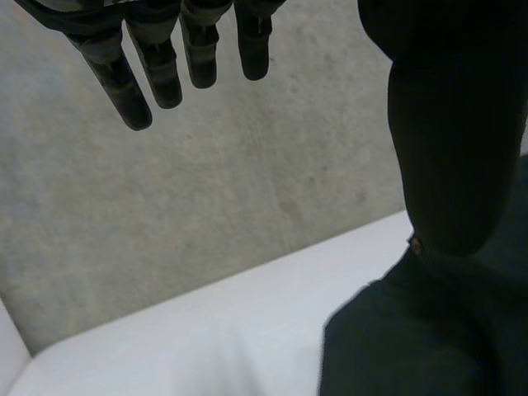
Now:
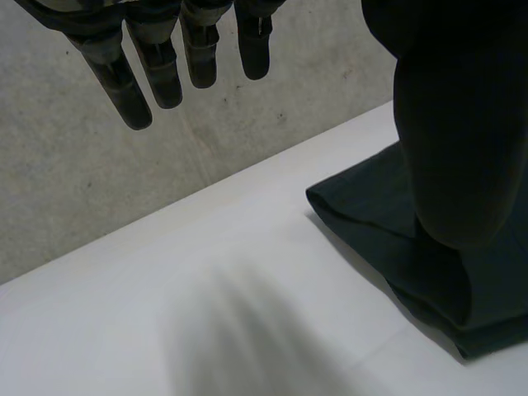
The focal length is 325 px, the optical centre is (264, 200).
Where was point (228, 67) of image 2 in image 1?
[318, 150]
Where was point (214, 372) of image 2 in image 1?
out of view
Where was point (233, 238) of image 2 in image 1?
[315, 319]
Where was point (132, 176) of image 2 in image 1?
[223, 241]
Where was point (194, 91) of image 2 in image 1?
[285, 171]
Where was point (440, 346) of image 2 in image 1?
out of view
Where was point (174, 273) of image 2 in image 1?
[260, 347]
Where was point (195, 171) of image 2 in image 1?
[278, 240]
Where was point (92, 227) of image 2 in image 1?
[185, 281]
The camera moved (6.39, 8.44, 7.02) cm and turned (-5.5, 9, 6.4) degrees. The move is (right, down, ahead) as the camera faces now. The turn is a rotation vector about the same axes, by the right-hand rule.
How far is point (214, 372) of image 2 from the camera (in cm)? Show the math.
Same point in image 1: out of view, so can't triangulate
Depth ≈ 30.9 cm
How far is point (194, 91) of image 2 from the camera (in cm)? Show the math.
Same point in image 1: (285, 171)
Lens distortion: small
With the camera's turn undone = (285, 171) rotated by (5.5, -9, -6.4) degrees = (229, 140)
Disparity in y = 140 - 91 = 49 px
Pixels from centre = 140 - 200 = -60 px
Depth = (focal length * move down - pixels from centre * move ahead) / disparity = (325 * 8.44 - (-60) * 7.02) / 49 = (2743 - (-421.2)) / 49 = 3164.2 / 49 = 64.6 cm
